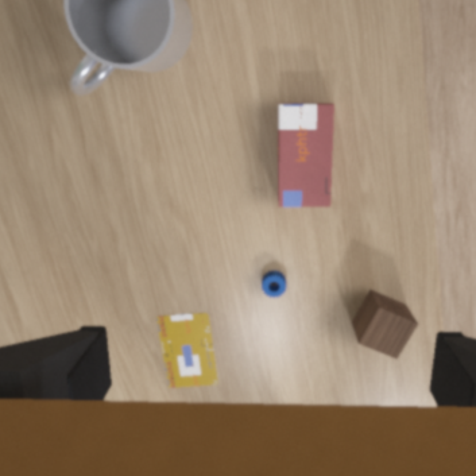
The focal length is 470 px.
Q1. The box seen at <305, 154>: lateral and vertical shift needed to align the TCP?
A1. 2.7 centimeters to the right / 2.9 centimeters up.

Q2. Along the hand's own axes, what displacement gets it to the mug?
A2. 12.3 centimeters to the left / 13.1 centimeters up / 29.9 centimeters forward.

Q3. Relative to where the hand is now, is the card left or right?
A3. Left.

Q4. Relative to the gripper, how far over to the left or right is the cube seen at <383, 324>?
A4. 10.3 centimeters to the right.

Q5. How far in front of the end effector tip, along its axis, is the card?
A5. Approx. 31.0 centimeters.

